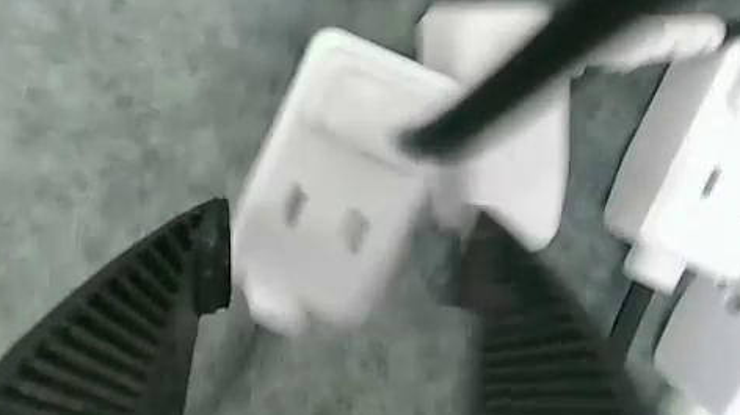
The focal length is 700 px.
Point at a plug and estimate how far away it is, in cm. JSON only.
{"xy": [333, 198], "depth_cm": 13.8}
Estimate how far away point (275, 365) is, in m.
0.171
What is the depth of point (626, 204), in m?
0.166
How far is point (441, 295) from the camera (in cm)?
17.2
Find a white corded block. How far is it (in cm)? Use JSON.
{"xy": [698, 198], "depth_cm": 15.6}
